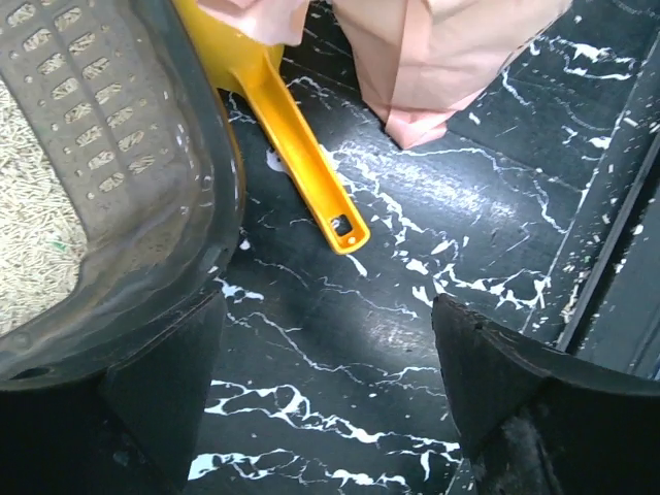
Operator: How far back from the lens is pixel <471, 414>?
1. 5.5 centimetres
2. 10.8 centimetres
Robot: 2. 10.8 centimetres
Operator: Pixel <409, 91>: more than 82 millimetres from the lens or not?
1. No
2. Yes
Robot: 2. Yes
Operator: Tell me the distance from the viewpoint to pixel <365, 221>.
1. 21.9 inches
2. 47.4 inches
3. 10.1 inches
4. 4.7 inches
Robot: 3. 10.1 inches
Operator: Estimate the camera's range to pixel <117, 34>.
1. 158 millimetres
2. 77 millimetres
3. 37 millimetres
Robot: 1. 158 millimetres
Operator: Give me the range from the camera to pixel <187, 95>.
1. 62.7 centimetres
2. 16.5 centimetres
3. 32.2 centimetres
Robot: 2. 16.5 centimetres
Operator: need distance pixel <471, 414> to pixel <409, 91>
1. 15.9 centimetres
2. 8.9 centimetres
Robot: 1. 15.9 centimetres
